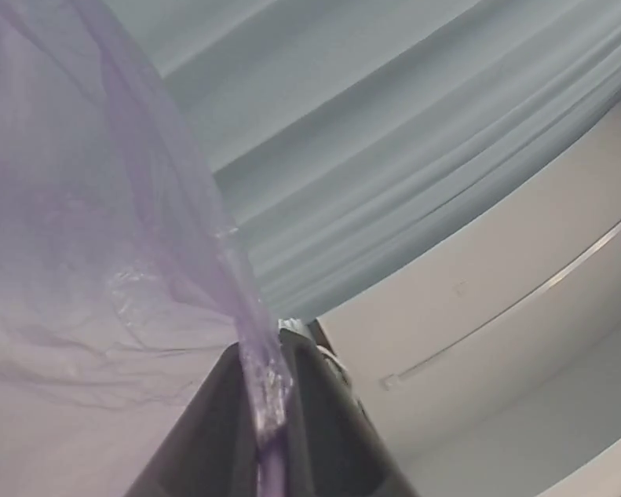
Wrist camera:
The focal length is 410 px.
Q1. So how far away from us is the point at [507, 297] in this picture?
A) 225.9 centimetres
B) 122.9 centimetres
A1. A

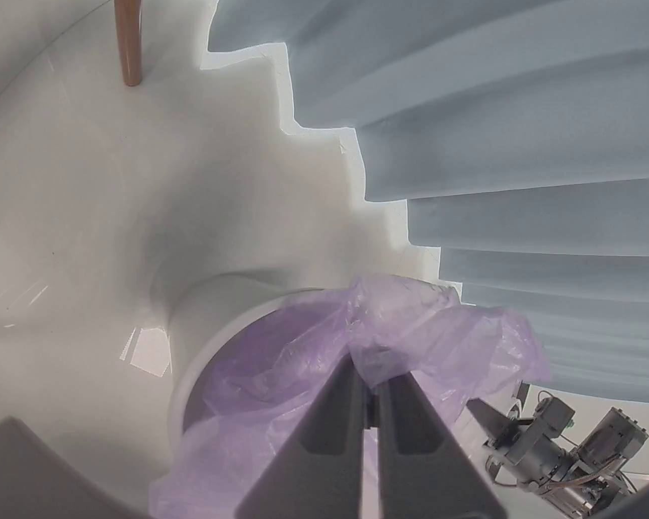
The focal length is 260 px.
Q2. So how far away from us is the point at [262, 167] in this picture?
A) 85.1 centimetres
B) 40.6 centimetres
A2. B

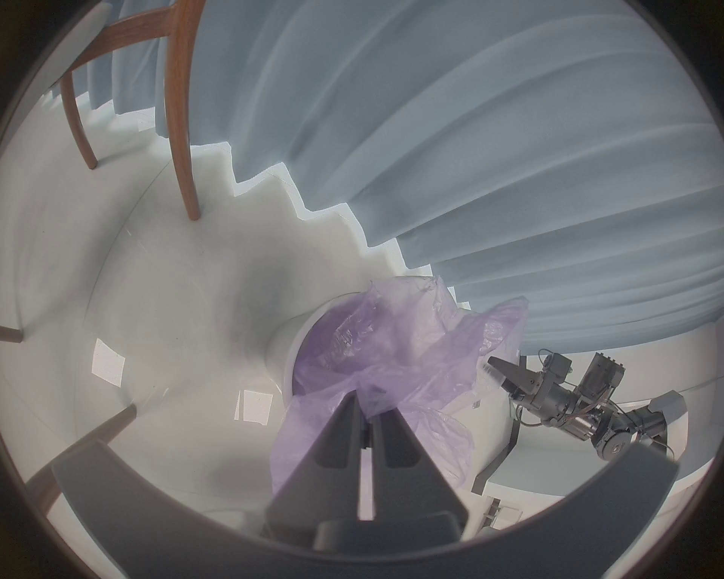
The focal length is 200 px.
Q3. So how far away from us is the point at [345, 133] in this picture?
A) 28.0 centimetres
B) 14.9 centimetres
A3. A

